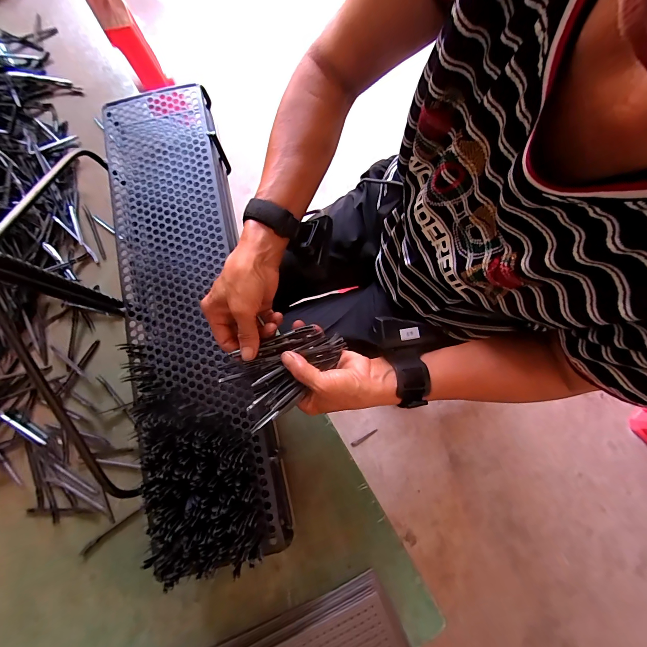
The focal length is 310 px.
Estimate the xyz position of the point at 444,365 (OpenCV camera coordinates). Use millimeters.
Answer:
(129, 45, 329)

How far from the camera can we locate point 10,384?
1.448 ft

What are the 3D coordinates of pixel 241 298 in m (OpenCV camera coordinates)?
(-0.078, -0.024, 0.294)

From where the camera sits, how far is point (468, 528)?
3.024 feet

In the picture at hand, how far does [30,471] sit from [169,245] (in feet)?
1.213

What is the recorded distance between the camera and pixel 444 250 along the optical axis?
318mm

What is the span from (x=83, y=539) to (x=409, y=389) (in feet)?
1.544

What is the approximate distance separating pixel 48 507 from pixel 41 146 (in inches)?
21.25

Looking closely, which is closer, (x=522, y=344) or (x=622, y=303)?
(x=622, y=303)

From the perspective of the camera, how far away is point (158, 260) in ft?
1.280

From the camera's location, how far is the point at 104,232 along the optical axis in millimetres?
481

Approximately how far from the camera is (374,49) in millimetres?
275

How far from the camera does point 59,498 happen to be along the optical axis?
41.8 cm

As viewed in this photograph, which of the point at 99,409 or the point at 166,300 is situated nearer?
the point at 166,300

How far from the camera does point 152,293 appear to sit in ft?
1.264

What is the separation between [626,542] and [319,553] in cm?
102.1

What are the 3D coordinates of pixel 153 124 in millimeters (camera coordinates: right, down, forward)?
(-229, -269, 417)

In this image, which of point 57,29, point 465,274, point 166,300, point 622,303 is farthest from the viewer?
point 57,29

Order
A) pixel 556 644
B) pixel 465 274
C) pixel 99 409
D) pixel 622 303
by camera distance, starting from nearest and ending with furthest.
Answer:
pixel 622 303, pixel 465 274, pixel 99 409, pixel 556 644

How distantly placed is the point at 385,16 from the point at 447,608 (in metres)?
1.240

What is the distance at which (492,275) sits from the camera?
0.264 metres

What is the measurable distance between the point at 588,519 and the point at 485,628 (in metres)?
0.437

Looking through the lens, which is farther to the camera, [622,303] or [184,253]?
[184,253]
